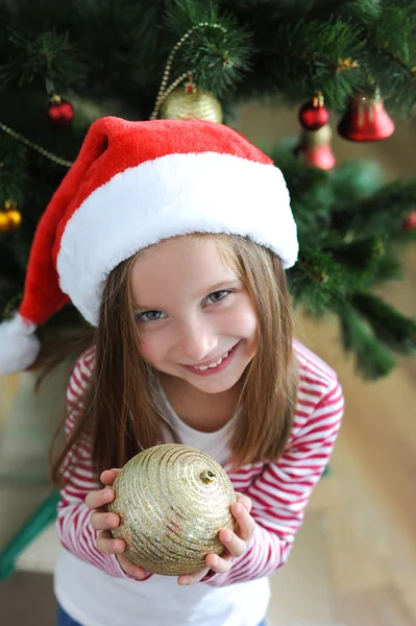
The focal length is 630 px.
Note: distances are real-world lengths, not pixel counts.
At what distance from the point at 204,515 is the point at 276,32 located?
1.95ft

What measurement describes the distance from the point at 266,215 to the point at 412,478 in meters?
0.97

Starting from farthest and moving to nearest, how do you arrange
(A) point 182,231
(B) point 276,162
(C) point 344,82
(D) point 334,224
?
(D) point 334,224 → (B) point 276,162 → (C) point 344,82 → (A) point 182,231

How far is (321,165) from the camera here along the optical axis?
0.94 meters

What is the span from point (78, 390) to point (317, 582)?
637 mm

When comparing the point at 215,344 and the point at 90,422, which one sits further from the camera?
the point at 90,422

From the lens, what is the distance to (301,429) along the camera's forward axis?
80 centimetres

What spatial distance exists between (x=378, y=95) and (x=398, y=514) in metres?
0.91

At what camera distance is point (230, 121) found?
3.15ft

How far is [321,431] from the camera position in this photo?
79 cm

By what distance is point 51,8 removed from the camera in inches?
32.1

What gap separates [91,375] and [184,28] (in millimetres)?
429

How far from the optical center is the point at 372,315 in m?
1.10

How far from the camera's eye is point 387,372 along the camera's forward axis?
1104 millimetres

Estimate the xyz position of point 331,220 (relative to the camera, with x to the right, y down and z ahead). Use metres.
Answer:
(0.21, -0.16, 1.07)

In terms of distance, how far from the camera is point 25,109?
875mm

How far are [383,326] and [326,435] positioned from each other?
1.17 feet

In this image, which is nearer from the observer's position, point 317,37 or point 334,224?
point 317,37

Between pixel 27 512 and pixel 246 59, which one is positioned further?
pixel 27 512

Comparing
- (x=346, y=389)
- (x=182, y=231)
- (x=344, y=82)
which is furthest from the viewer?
(x=346, y=389)

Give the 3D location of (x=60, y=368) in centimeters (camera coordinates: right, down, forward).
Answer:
(-24, 9, 102)

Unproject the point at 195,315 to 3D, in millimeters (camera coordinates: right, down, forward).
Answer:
(-13, 3, 630)

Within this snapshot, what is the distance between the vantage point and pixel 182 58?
0.71 meters
